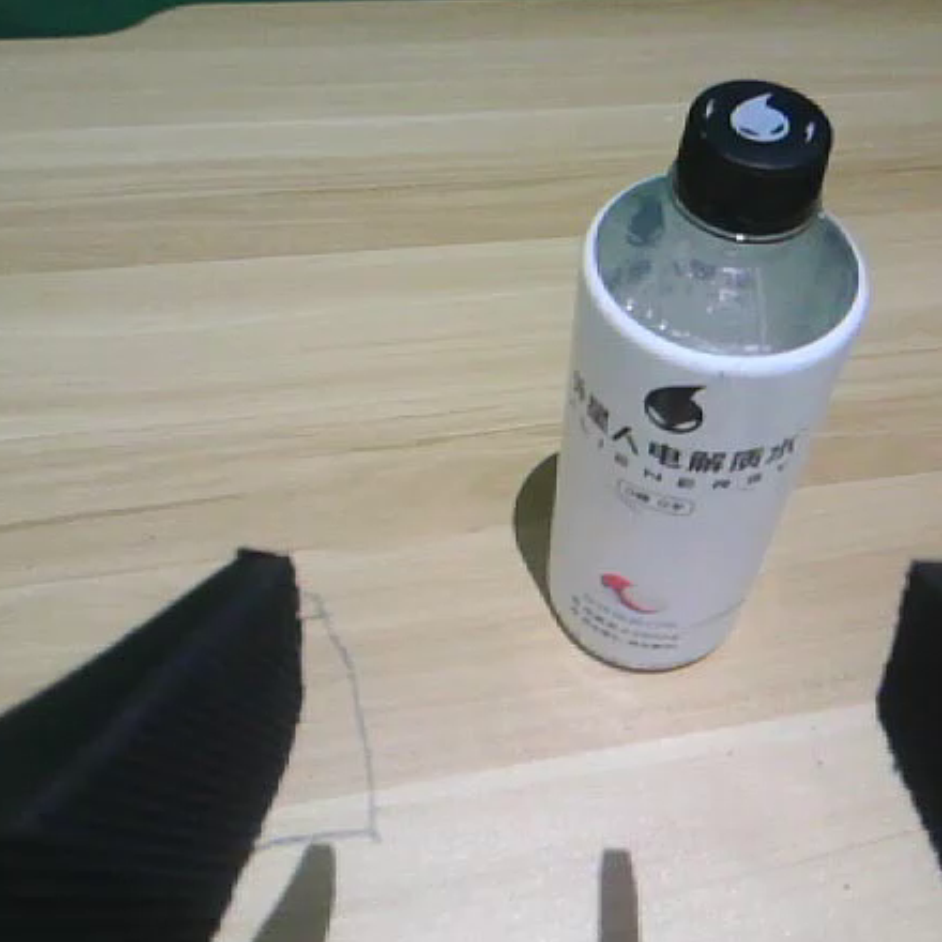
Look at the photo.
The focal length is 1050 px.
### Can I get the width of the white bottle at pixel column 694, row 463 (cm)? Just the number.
6.0

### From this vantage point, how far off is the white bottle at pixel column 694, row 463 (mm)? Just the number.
242

